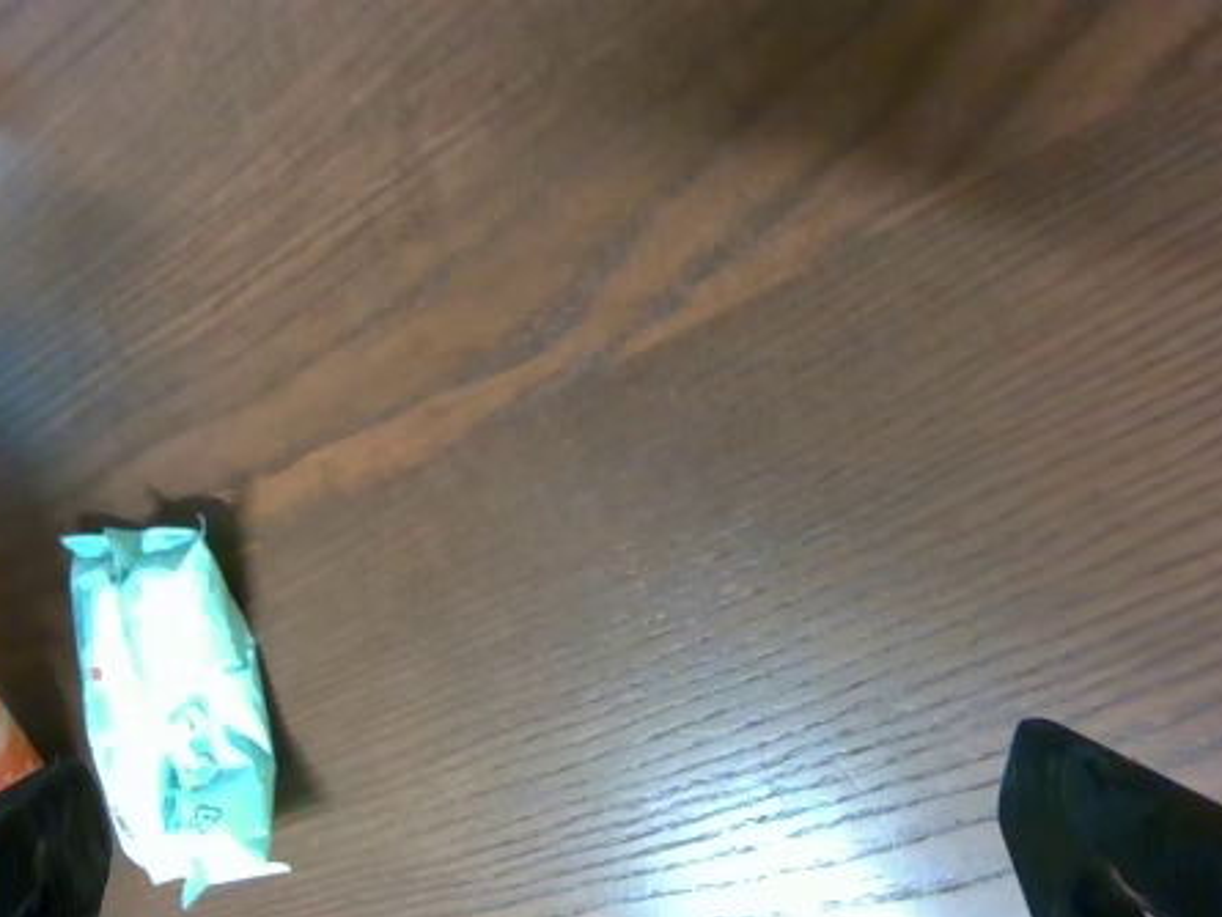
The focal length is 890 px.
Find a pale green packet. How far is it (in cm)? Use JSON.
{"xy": [163, 635], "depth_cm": 29.3}
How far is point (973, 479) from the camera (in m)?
0.223
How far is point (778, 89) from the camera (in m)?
0.235
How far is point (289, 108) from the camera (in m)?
0.293
